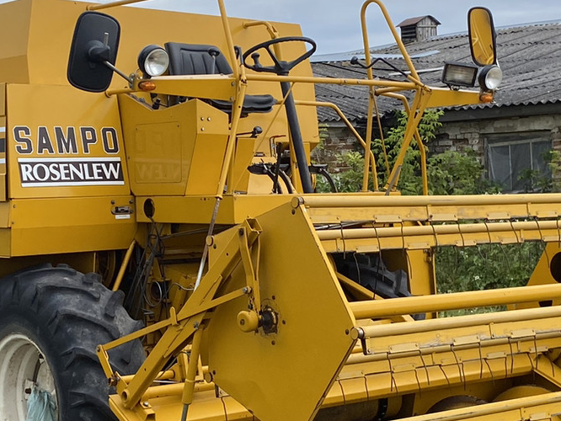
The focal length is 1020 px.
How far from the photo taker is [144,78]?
162 inches

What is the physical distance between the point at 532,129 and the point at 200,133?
854 cm

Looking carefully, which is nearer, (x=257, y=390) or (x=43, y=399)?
(x=257, y=390)

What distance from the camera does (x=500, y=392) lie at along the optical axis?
485cm

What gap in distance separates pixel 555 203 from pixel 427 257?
1.40 metres

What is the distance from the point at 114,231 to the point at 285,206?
1.70 metres

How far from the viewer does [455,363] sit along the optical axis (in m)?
4.02

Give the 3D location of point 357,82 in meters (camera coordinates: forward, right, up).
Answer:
(4.66, 0.35, 0.57)

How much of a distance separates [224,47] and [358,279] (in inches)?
60.5

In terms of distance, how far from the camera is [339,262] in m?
5.29

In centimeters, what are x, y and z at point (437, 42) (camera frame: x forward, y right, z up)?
(1945, 295, 314)

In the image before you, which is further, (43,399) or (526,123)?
(526,123)

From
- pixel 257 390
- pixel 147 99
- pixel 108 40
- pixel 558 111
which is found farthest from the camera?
pixel 558 111

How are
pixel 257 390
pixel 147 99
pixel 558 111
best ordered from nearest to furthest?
pixel 257 390, pixel 147 99, pixel 558 111

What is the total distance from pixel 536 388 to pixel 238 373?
185 cm

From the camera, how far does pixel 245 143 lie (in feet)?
14.9

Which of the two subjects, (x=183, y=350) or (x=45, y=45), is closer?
(x=183, y=350)

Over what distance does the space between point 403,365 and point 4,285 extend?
5.95 ft

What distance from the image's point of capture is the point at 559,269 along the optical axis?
4.81m

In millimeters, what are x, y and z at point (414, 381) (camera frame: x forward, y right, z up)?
(4236, 563, -718)

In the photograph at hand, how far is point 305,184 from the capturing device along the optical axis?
497 centimetres

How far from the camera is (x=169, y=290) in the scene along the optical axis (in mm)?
4846

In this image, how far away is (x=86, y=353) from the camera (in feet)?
13.4
